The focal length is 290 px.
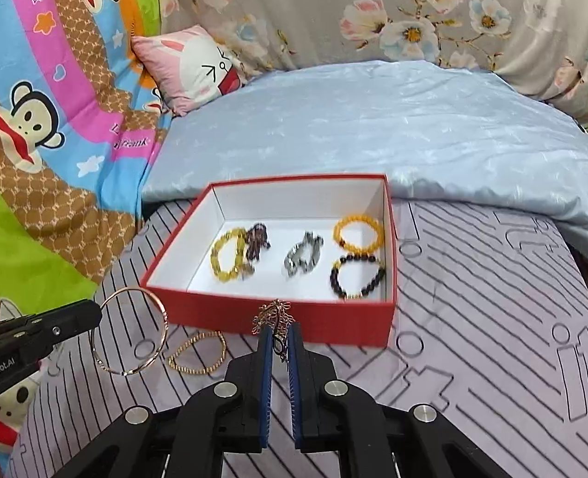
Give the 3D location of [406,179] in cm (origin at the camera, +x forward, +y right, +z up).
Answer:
(36.0, 15.0, 8.2)

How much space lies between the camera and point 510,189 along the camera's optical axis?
1.057ft

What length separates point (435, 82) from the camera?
732 millimetres

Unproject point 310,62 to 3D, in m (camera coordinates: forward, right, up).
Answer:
(0.967, 0.071, 0.690)

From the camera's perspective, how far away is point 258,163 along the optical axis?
1.479 feet

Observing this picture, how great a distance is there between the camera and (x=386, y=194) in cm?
29.8

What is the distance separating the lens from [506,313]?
22.1 centimetres

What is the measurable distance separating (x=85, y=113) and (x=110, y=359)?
58.2 centimetres

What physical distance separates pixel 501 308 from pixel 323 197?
0.801 ft

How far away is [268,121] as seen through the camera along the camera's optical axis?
1.985 feet

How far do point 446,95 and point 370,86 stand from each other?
22.6 centimetres

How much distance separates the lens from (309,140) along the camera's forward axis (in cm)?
48.9

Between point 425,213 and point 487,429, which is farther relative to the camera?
point 425,213

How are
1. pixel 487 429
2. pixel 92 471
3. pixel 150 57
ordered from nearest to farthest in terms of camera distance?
pixel 92 471 < pixel 487 429 < pixel 150 57

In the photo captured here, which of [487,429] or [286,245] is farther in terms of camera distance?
[286,245]

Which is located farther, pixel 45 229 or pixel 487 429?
pixel 45 229

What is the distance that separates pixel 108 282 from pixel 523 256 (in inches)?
21.87

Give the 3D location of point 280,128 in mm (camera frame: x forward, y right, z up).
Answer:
(556, -26, 225)

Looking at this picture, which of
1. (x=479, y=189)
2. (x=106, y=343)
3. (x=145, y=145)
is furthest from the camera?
(x=145, y=145)

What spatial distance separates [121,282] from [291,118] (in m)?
0.475

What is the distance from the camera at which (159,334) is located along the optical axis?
0.275m

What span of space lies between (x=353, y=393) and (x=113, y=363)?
0.297m

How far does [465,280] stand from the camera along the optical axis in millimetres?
261
